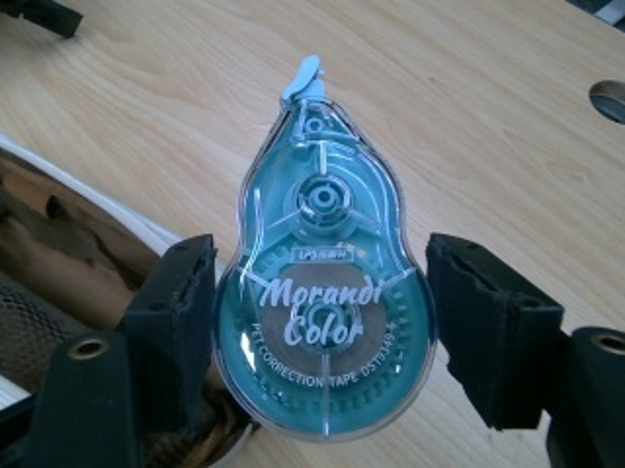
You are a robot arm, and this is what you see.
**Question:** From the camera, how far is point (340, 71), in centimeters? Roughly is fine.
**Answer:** 36 cm.

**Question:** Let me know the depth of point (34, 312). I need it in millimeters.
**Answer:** 196 mm.

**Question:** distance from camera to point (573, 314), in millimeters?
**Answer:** 279 mm.

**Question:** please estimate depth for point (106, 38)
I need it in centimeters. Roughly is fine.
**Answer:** 36 cm.

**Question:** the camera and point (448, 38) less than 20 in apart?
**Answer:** Yep.

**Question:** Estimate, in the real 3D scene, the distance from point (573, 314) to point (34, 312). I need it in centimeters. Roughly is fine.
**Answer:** 31 cm.

